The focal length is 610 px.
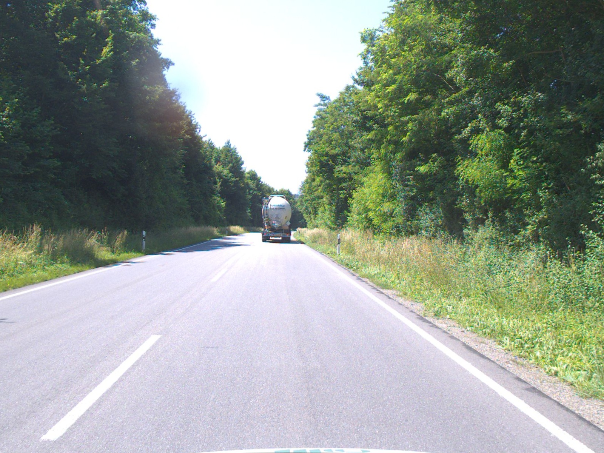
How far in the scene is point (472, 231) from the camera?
2268 cm

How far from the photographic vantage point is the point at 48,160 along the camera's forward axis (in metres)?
30.3

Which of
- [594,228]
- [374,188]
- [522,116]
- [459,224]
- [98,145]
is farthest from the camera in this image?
[374,188]

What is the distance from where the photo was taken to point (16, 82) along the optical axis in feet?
102

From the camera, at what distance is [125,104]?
37.0 metres

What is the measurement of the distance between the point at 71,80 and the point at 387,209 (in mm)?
18758

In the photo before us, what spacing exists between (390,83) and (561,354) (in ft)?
59.9

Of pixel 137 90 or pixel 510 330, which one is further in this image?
pixel 137 90

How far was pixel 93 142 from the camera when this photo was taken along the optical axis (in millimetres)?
34662

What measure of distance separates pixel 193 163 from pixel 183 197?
27.6ft

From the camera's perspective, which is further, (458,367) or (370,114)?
(370,114)

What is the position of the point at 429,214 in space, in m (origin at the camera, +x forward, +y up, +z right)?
(27.76, 0.51, 5.77)

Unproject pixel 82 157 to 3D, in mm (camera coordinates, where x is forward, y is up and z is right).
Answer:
(36347, 3939, -13185)

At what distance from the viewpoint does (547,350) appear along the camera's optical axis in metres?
7.81

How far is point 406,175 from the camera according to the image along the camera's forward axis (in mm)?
31435

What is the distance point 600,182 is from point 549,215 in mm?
2295

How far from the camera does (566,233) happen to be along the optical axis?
15228mm

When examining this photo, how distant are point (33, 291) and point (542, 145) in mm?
12589

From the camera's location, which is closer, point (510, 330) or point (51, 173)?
point (510, 330)

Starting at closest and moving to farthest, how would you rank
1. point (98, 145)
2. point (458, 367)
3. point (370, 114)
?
point (458, 367)
point (370, 114)
point (98, 145)

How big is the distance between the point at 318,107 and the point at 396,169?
33035 millimetres

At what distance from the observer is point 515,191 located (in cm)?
1817

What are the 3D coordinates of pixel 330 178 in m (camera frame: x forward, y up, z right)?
(59.29, 4.43, 2.73)
